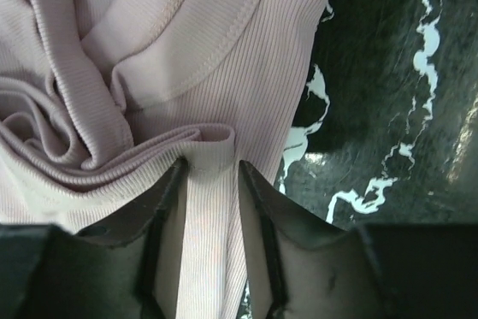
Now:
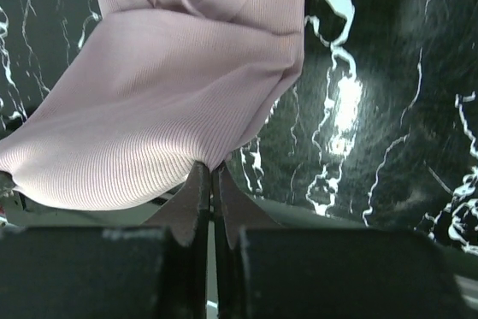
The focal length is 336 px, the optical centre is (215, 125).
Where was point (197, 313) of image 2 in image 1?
on the gripper
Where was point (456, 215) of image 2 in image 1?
out of view
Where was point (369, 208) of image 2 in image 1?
out of view
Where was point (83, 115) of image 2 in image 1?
out of view
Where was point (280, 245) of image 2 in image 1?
on the gripper
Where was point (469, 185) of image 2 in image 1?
out of view
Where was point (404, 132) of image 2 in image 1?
out of view
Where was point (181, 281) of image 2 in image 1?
on the gripper
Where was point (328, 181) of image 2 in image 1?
out of view
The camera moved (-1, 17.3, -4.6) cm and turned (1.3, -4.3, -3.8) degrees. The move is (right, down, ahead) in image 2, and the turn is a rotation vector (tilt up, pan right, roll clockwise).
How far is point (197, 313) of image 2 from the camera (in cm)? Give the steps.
Match in image 1: it moves with the camera, so can't triangulate
Depth by eye ≈ 6.8 cm
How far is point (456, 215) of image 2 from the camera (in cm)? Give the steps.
Match in image 1: out of view, so can't triangulate
Depth by eye ≈ 24.6 cm
